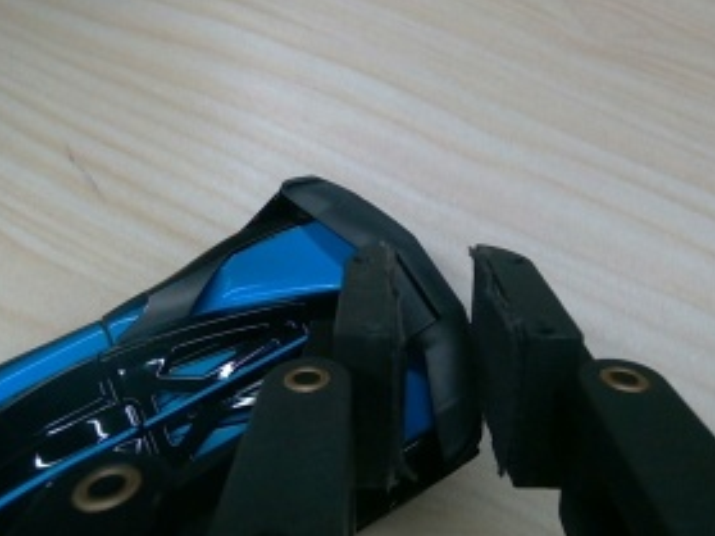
Input: Is distance camera to the surface at [511, 44] smaller than 110 mm?
Output: No.
Input: What depth does the camera see the surface at [583, 534] at?
Output: 69 mm.
Input: depth from camera for the surface at [298, 47]
Output: 181 mm.
Input: How far away from the viewer does the surface at [395, 62] sit?
Output: 177 mm.
Input: In this picture, how far from the camera is the surface at [65, 309]?
Output: 148 mm.
Input: Distance from camera to the surface at [529, 152]: does it exceed 310 mm?
Output: No.
